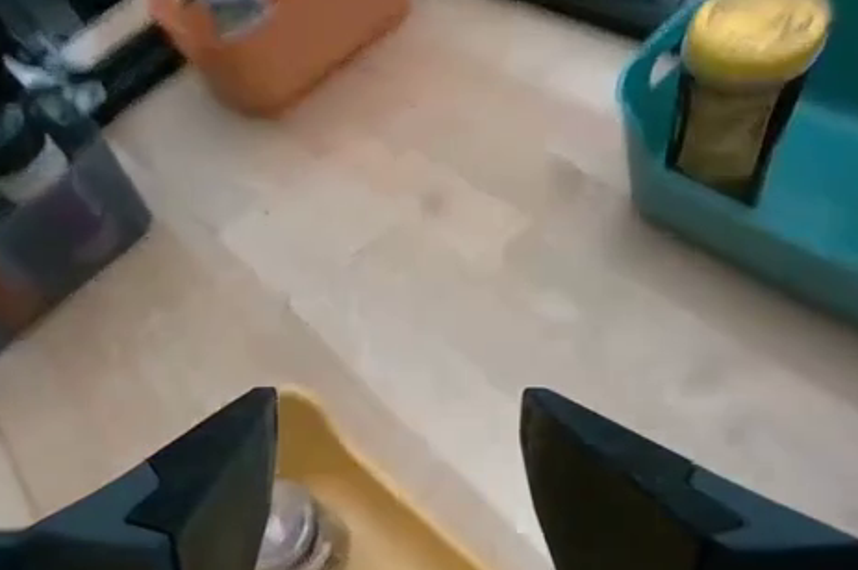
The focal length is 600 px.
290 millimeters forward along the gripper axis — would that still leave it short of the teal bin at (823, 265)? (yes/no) No.
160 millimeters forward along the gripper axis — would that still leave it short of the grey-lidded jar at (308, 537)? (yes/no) No.
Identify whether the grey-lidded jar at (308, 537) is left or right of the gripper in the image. Left.
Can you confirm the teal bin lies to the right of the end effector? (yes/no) Yes.
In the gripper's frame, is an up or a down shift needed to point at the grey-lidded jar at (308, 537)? Down.
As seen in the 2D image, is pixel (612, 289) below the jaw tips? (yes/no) No.
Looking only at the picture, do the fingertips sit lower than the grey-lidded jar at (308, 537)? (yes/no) No.
